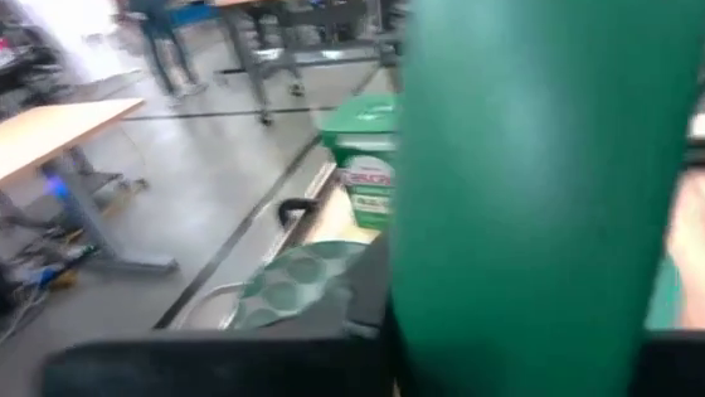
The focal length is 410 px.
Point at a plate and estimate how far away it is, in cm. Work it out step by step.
Position in the image: (535, 170)
Opposite edges: (397, 157), (676, 177)
Apparent size = √((676 - 397)² + (177 - 157)²) = 280 px
Physical size ≈ 3.6 cm
Distance from the camera = focal length · physical size / apparent size = 410 · 3.6 / 280 = 5.3 cm
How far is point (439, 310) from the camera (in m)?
0.060
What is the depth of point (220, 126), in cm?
345.4
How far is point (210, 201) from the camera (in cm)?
250.7
